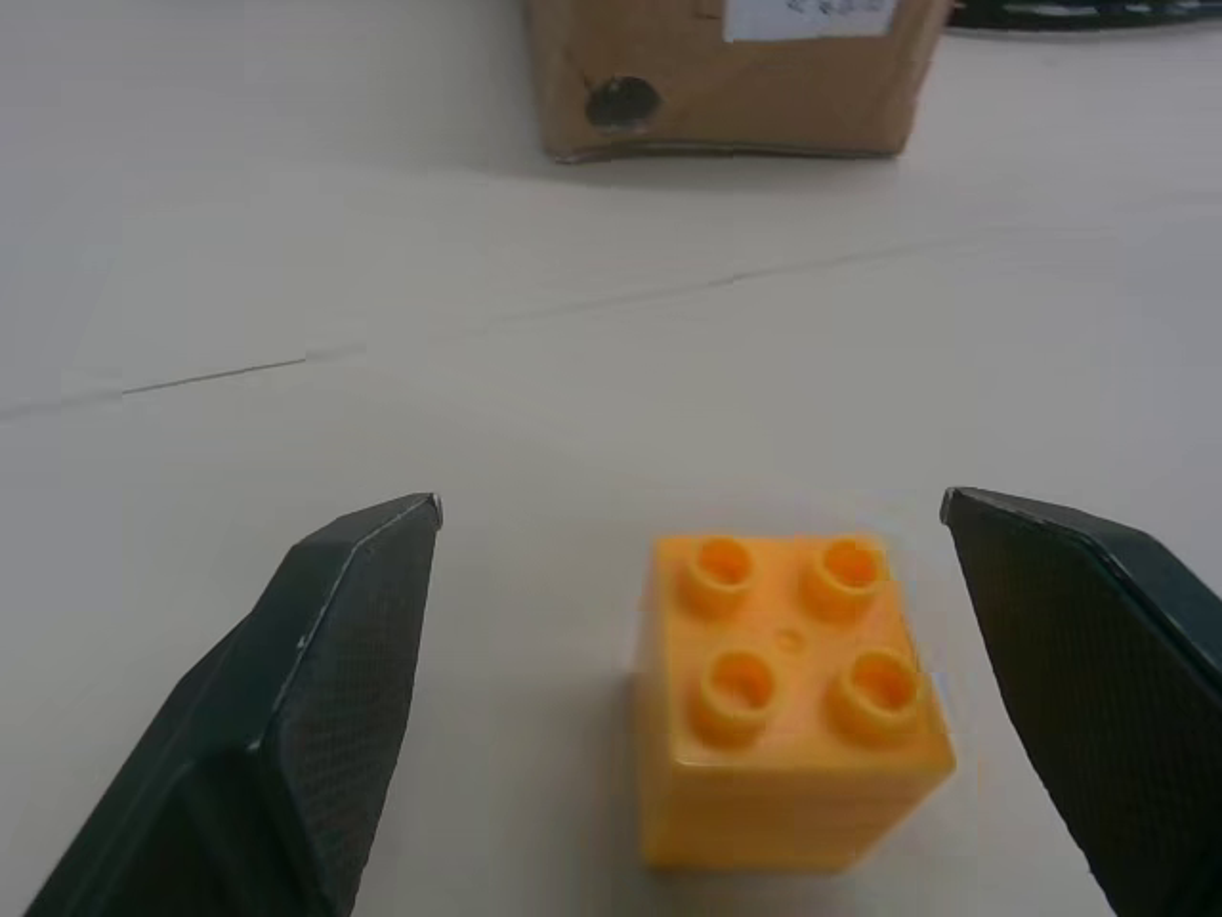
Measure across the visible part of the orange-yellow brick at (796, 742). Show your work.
True size ~ 4.5 cm
Edge pixels: (796, 537), (796, 870)
Size in pixels = 870 - 537 = 333 px
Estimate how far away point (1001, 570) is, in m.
0.09
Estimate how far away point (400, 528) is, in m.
0.08
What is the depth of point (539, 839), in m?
0.10
